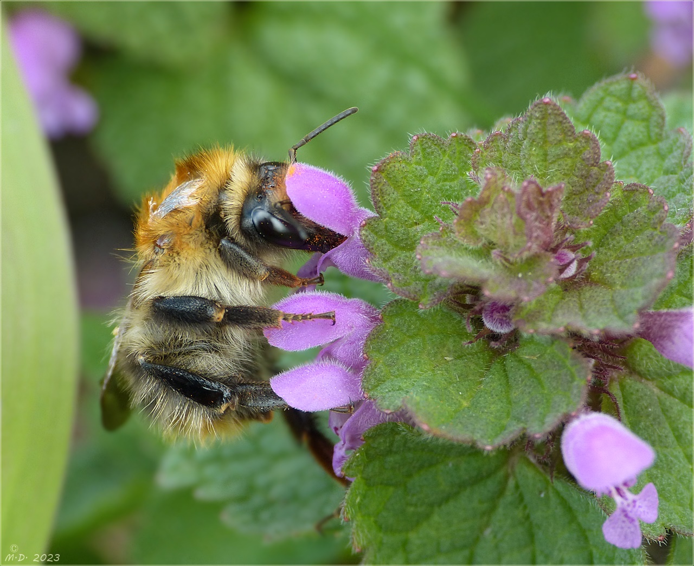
physical length of the bumblebee (centimeters): 1.7
camera range to the bumblebee (centimeters): 5.1
the hairy green leaf at pixel column 469, row 377 distance from viewpoint (centimeters): 4.4
